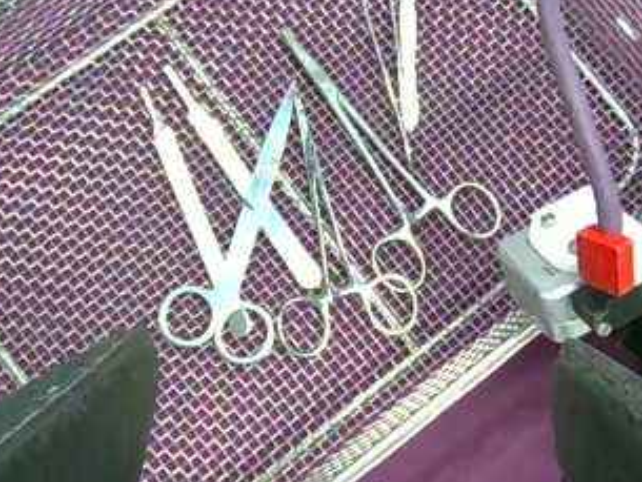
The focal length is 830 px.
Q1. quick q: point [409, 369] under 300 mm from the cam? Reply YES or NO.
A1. NO

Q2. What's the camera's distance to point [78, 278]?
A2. 385 mm

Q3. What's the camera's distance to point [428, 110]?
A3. 404 mm

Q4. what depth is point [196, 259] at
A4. 394 mm

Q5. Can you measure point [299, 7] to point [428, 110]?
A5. 82 mm

